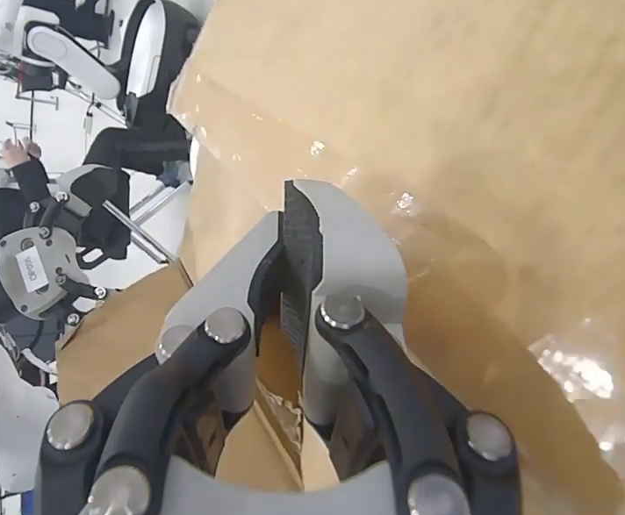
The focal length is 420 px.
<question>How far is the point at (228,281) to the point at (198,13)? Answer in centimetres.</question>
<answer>Roughly 258.5 cm</answer>
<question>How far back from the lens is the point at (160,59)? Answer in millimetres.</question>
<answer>Roughly 1974 mm</answer>
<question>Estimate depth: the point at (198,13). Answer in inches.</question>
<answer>Roughly 86.7 in</answer>
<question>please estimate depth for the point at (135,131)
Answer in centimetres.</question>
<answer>Roughly 186.4 cm</answer>
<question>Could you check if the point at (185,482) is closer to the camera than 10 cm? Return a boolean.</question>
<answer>True</answer>
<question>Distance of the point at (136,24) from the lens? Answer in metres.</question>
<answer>Roughly 2.039 m</answer>
